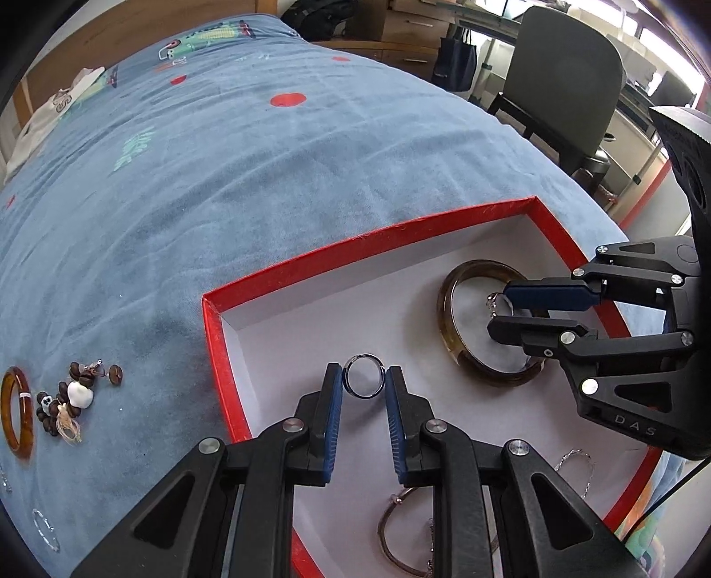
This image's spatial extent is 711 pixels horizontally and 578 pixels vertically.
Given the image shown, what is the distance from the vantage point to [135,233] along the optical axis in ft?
0.463

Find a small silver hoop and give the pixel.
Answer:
[45, 529]

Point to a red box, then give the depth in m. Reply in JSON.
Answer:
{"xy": [369, 242], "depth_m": 0.115}

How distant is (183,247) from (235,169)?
0.081 m

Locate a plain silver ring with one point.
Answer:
(365, 363)

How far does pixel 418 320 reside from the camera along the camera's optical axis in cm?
13.7

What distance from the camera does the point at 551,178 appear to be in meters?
0.231

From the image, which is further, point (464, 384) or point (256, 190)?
point (256, 190)

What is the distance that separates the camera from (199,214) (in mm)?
155

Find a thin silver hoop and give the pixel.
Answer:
[578, 467]

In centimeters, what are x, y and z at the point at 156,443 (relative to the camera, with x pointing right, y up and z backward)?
(-9.4, -6.5, -8.7)

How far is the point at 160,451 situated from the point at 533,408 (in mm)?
191

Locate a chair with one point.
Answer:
(560, 80)

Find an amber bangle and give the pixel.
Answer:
(16, 411)

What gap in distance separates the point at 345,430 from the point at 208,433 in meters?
0.062

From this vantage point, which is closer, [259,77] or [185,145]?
[185,145]

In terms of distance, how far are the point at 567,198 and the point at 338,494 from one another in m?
0.324

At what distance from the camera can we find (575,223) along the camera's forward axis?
19.4 cm

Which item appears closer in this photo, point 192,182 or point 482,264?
point 482,264

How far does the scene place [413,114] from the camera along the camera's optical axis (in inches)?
9.70

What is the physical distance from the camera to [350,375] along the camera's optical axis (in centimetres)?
12.3

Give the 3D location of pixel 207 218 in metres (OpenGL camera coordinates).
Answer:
(-0.101, 0.055, -0.153)

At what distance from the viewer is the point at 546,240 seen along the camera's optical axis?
15.0cm
